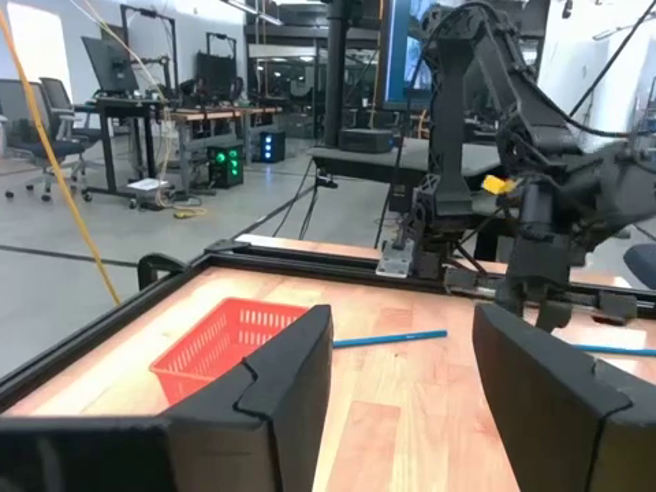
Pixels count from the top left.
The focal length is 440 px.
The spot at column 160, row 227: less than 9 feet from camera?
No
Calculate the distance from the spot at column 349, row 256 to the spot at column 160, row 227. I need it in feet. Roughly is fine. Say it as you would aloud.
Ten feet
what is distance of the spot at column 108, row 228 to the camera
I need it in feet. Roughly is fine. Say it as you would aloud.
Twelve feet
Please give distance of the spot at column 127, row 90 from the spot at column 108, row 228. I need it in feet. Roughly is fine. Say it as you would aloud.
Four feet
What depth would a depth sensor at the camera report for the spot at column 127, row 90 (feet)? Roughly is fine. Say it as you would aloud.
Thirteen feet
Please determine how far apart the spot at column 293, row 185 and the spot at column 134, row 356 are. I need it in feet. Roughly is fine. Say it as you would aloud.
Sixteen feet
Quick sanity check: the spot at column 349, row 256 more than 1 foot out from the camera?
Yes
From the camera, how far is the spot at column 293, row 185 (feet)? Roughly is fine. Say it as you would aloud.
Seventeen feet
